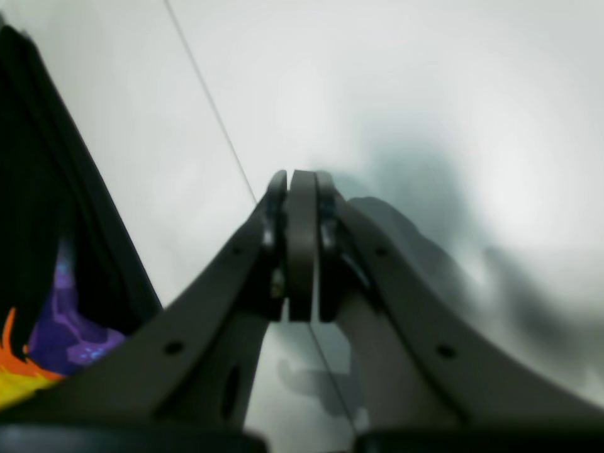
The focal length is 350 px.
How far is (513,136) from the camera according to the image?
0.396 ft

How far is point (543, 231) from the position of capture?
4.80 inches

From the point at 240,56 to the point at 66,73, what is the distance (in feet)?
0.38

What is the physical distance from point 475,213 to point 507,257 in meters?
0.02

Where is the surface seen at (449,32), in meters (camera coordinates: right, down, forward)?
(0.053, -0.070, 0.123)

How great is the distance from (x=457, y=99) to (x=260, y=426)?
0.18 metres

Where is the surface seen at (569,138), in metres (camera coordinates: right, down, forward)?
(0.091, -0.030, 0.115)

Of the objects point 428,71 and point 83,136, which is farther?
point 83,136

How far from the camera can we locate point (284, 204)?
3.97 inches

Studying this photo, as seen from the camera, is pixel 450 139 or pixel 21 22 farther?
pixel 21 22

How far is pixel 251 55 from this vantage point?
0.501ft

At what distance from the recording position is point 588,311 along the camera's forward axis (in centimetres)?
12.1

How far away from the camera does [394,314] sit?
0.214 ft

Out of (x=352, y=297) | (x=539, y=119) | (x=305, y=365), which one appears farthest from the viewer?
(x=305, y=365)

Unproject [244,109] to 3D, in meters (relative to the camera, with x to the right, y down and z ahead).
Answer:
(-0.026, -0.054, 0.159)

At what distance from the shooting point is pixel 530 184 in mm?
121

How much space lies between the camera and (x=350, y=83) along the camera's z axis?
13.9cm

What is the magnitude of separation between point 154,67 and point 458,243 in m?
0.17

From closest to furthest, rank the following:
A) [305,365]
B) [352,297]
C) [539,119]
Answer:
[352,297] < [539,119] < [305,365]

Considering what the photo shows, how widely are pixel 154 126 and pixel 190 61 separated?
0.126 feet

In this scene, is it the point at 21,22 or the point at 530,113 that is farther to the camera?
the point at 21,22

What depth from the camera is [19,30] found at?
0.21 meters

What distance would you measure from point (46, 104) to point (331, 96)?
17.3cm
